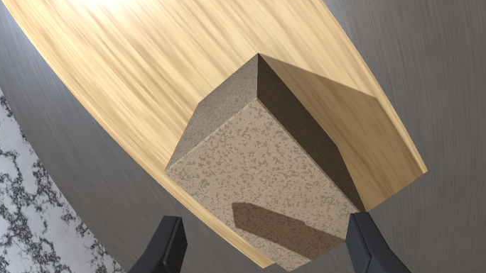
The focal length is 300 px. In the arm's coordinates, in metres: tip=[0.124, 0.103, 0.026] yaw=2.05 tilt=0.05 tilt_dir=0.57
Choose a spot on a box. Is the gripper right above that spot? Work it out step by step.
Box: pixel (266, 168)
Where the gripper would land: (265, 192)
Error right in the picture ≈ 0.001 m
Error up in the picture ≈ 0.014 m
Picture right, in the arm's axes = (cos(yaw), sin(yaw)) = (cos(2.05), sin(2.05)) = (-0.461, 0.887)
Picture up, in the arm's axes = (-sin(yaw), cos(yaw)) = (-0.887, -0.461)
Move = error right × picture right + error up × picture up = 0.001 × (-0.461, 0.887) + 0.014 × (-0.887, -0.461) = (-0.013, -0.006) m
New position = tip + move = (0.124, 0.103) + (-0.013, -0.006) = (0.111, 0.097) m
Distance to move = √((-0.013)² + (-0.006)²) = 0.014 m
Lined up (within 0.02 m)? 0.014 < 0.02, so yes
